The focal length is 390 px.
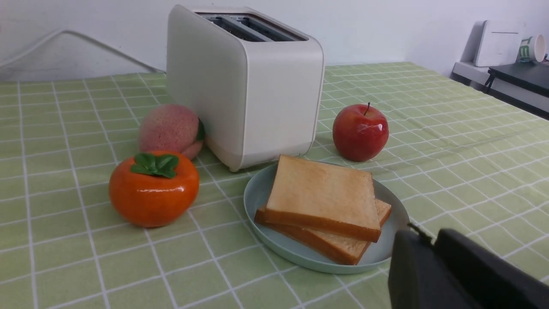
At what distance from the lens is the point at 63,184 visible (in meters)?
0.418

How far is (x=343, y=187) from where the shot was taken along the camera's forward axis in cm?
42.6

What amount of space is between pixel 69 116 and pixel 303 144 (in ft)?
1.094

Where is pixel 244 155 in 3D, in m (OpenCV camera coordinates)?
(-0.038, -0.004, 0.448)

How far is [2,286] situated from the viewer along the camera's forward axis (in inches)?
11.64

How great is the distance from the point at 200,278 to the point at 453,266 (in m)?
0.263

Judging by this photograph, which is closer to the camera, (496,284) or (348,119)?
(496,284)

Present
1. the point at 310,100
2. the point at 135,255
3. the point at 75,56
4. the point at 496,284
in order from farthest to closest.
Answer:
the point at 75,56
the point at 310,100
the point at 135,255
the point at 496,284

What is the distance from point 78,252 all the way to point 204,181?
15.4cm

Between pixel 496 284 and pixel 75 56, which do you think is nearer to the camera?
pixel 496 284

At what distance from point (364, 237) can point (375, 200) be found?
0.073m

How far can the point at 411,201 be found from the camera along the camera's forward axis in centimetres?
48.3

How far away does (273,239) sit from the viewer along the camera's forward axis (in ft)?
1.208

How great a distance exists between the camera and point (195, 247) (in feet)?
1.157

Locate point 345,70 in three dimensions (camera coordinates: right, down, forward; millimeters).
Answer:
(170, -220, 959)

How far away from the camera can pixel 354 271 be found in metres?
0.343

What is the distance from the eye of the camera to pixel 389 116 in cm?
73.1

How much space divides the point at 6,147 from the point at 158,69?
0.350 meters

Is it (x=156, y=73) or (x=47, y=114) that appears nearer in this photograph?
(x=47, y=114)

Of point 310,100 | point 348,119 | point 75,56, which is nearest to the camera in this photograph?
point 310,100

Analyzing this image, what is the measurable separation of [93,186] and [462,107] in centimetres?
74.1

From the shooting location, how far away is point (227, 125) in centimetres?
44.8

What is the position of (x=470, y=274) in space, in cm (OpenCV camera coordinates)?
(4.6, 2.7, 9.2)
